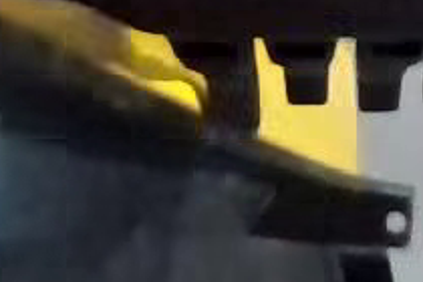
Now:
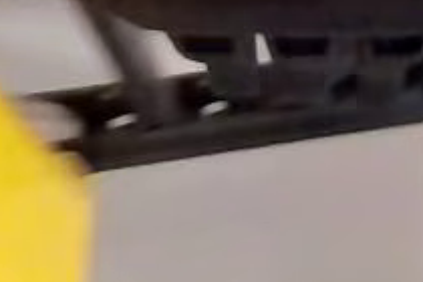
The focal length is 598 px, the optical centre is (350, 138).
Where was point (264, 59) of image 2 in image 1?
on the gripper
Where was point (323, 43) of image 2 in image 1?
on the gripper
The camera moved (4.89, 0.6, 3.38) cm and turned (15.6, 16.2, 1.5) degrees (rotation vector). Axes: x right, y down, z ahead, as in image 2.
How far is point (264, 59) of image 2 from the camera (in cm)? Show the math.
Same point in image 1: it moves with the camera, so can't triangulate
Estimated depth: about 8.9 cm
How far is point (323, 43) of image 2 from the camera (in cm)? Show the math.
Same point in image 1: it moves with the camera, so can't triangulate
Estimated depth: about 8.1 cm
